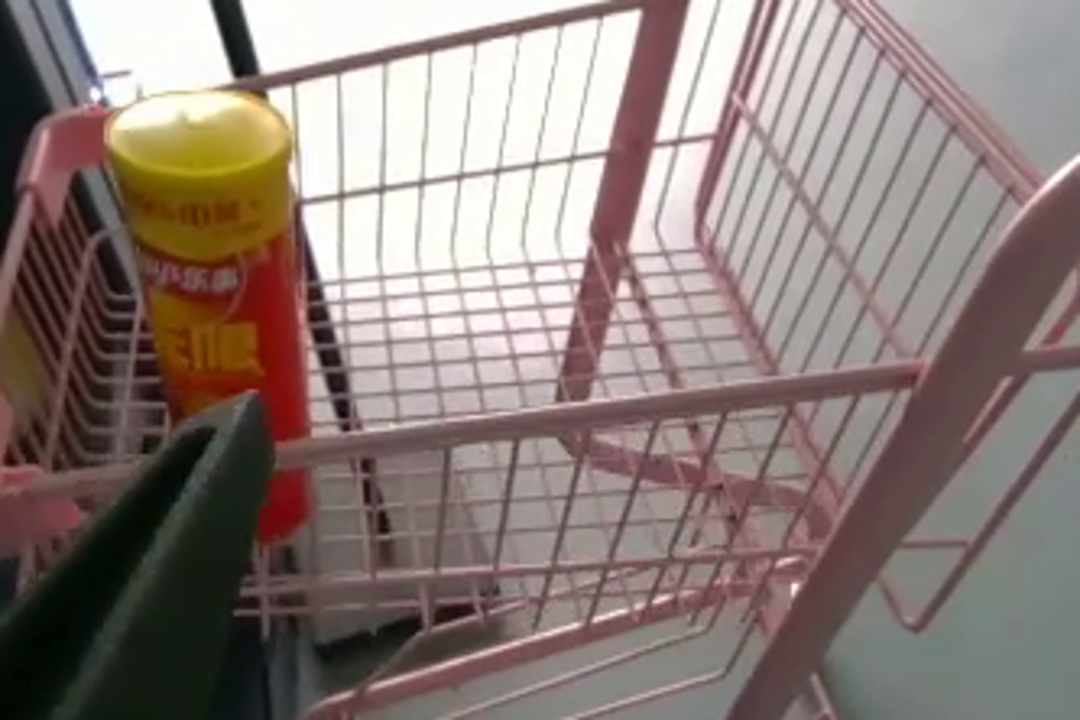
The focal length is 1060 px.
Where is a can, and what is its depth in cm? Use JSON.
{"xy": [196, 144], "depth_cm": 39.6}
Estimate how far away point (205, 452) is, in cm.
10.6
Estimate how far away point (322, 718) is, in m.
1.006
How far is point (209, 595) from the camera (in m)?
0.104
